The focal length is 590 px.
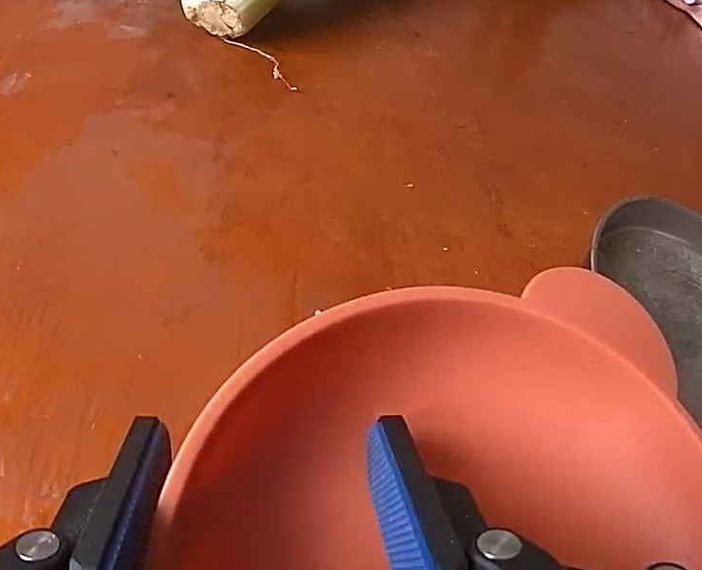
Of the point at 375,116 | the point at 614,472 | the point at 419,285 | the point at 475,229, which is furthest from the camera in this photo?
the point at 375,116

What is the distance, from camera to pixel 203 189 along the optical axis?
213mm

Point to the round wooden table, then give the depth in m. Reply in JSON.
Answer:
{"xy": [89, 205], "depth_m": 0.197}

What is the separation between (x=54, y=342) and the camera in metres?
0.162

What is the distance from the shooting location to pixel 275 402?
11.9cm

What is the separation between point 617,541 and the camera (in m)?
0.126

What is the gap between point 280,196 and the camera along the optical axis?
0.219 m

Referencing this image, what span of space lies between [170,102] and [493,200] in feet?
0.478

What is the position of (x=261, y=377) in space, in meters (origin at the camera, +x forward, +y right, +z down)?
(0.113, -0.017, 0.018)

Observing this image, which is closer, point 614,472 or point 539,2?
point 614,472

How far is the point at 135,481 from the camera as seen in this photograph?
89 mm

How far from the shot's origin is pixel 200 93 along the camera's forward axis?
0.247m

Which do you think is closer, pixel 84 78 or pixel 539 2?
pixel 84 78

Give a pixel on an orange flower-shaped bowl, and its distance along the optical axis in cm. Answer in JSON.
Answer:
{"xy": [281, 537], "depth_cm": 11.1}

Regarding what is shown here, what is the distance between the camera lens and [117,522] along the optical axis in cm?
7.9

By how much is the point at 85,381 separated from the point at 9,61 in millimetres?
182

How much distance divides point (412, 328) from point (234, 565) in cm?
6.3

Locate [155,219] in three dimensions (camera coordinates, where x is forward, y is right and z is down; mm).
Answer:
(199, -69, -23)

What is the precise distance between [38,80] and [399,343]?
21.2cm
